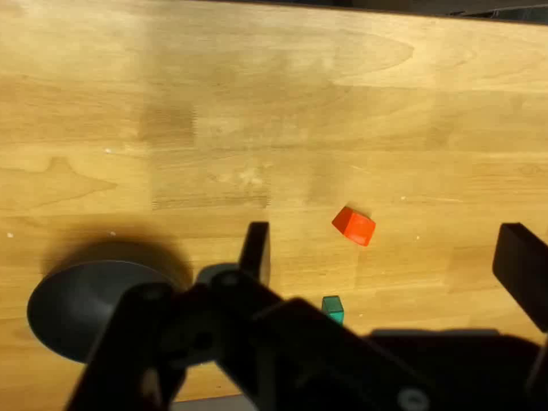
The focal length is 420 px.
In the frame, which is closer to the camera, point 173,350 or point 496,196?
point 173,350

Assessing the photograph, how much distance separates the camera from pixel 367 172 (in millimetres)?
500

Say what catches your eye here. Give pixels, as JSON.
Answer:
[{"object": "green block", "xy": [332, 305]}]

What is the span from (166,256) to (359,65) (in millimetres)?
320

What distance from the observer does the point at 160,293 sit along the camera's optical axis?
10.8 cm

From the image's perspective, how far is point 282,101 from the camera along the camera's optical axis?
0.44m

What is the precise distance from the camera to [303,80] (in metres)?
0.43

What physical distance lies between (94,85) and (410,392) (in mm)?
419

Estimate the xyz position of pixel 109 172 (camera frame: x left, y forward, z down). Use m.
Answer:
(0.173, 0.461, -0.035)

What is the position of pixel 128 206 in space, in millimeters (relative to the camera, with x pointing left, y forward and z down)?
(162, 487, 1)

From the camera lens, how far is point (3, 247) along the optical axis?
494 mm

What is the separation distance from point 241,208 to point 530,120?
0.37 meters

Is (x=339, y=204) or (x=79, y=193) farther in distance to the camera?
(x=339, y=204)

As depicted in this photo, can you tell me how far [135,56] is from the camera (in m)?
0.40

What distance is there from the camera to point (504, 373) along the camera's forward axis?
0.08 m

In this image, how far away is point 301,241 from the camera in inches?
21.51

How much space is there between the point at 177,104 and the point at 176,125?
2.3 centimetres

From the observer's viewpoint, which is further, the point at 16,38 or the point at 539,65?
the point at 539,65
